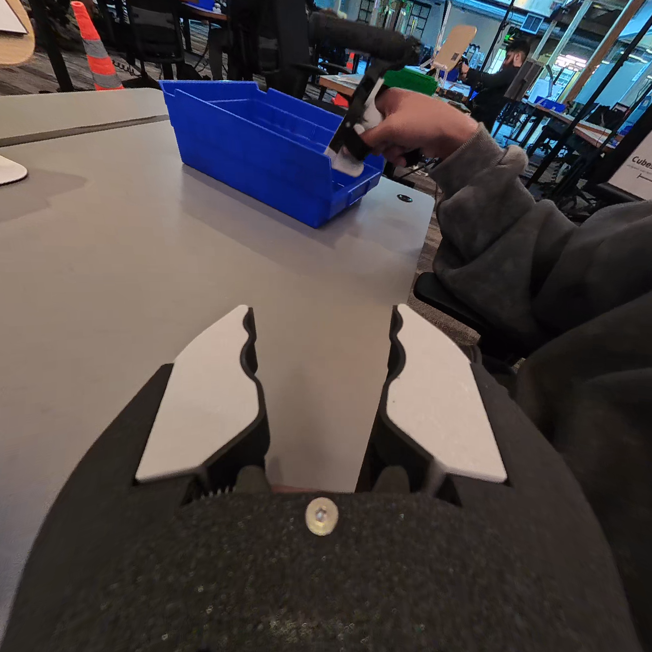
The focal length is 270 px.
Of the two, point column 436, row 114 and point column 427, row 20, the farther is point column 427, row 20.
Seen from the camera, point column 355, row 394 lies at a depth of 0.241m.
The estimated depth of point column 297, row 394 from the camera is 0.228m.
